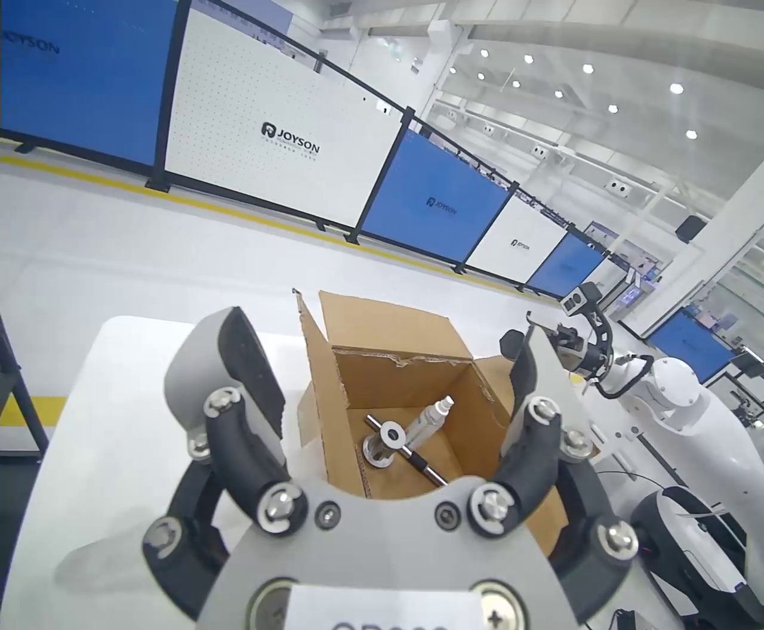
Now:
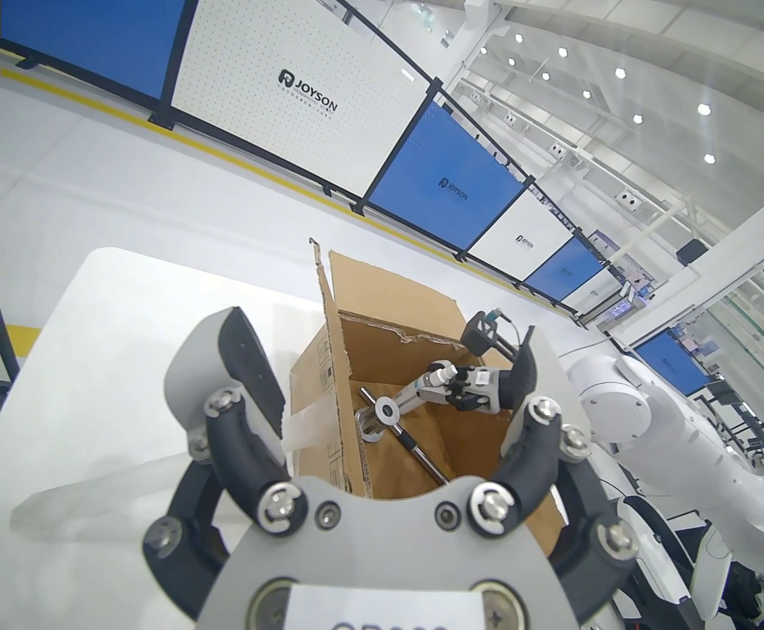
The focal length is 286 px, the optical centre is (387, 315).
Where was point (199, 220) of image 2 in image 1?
[203, 272]
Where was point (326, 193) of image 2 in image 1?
[320, 229]
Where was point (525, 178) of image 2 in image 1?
[509, 184]
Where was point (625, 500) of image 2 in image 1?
[664, 492]
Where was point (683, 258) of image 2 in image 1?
[683, 235]
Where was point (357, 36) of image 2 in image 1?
[329, 81]
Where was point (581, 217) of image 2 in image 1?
[574, 211]
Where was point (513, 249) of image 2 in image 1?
[510, 253]
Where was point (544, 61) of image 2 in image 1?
[512, 71]
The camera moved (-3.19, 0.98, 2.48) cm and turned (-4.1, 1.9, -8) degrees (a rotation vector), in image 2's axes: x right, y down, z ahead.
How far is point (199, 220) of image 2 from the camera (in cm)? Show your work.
Match in image 1: (203, 272)
Lens distortion: small
With the camera's turn undone = (203, 272) rotated by (4.1, -1.9, 8) degrees = (196, 223)
Parallax in x = 196 - 199 = -3 px, too small to triangulate
Depth by eye: about 138.8 cm
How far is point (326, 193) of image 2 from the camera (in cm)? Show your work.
Match in image 1: (320, 229)
Lens distortion: small
With the camera's turn undone = (320, 229) rotated by (4.1, -1.9, 8) degrees = (323, 196)
Parallax in x = 323 - 326 = -3 px, too small to triangulate
Depth by eye: about 233.7 cm
